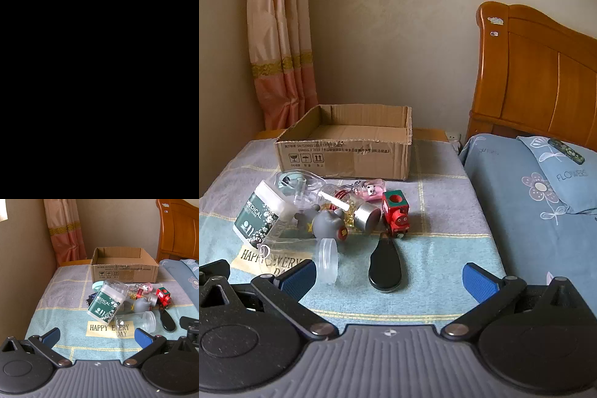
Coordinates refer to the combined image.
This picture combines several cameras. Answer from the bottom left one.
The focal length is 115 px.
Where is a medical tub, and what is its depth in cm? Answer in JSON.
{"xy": [106, 303], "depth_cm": 26.6}
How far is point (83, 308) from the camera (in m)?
0.345
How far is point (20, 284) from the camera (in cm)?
50.8
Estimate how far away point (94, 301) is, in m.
0.272
